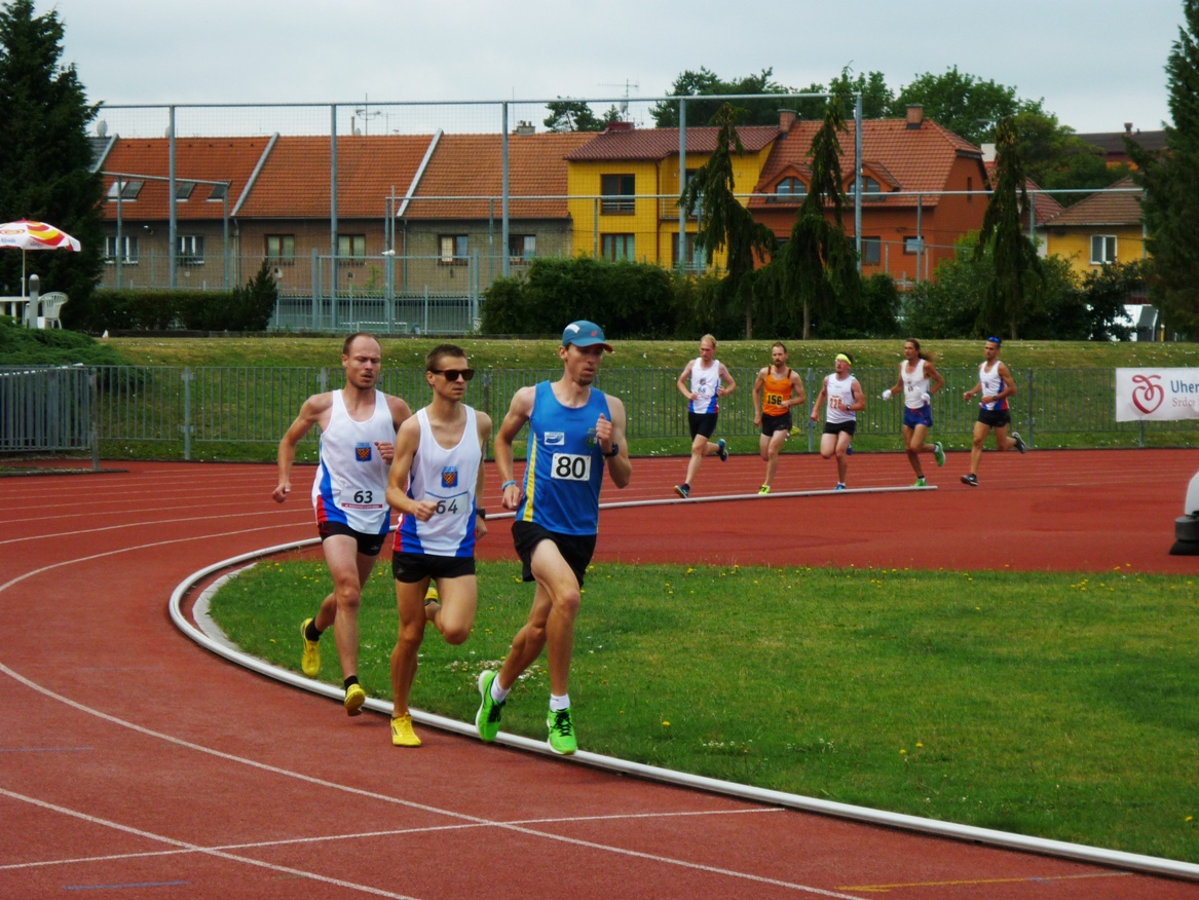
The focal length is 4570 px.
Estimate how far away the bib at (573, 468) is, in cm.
1820.0
